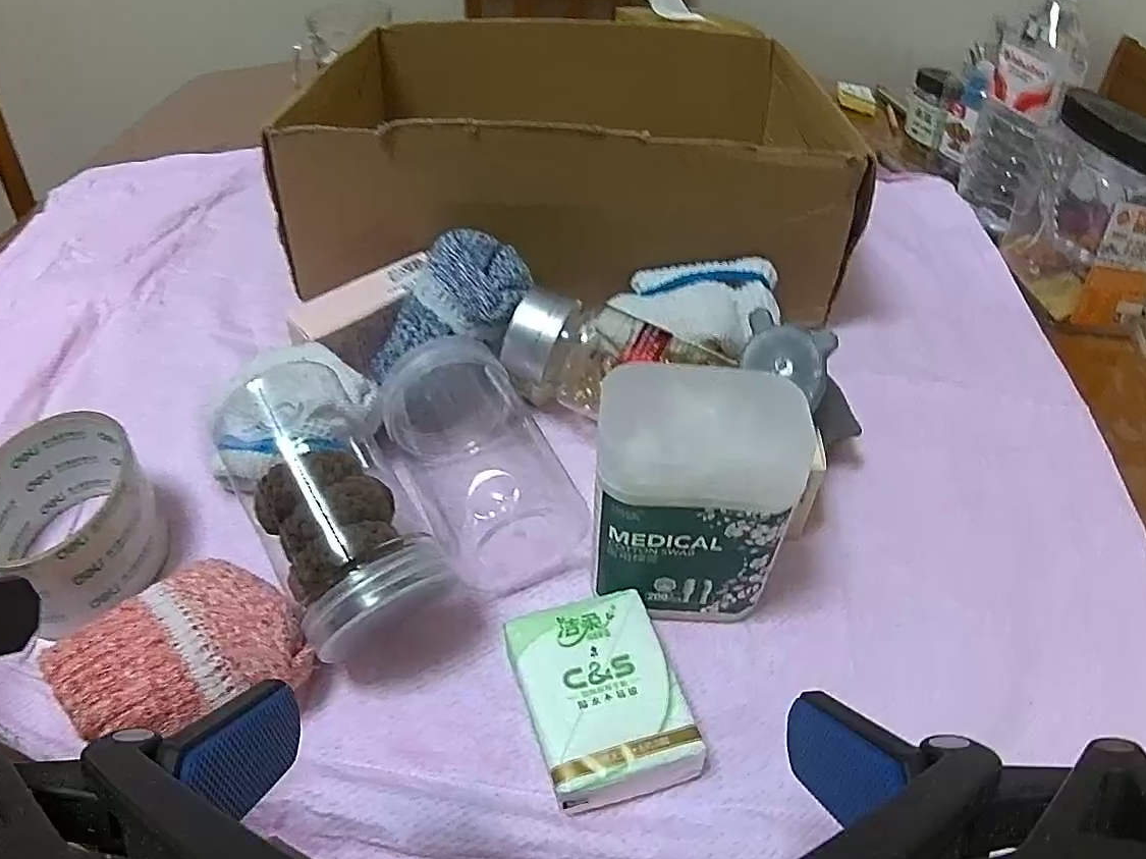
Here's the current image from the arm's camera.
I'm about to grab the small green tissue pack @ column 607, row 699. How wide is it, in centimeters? 4.7
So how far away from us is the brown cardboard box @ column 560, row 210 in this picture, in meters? 0.338
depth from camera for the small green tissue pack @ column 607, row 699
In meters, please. 0.224
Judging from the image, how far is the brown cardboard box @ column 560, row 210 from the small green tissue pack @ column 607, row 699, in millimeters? 230
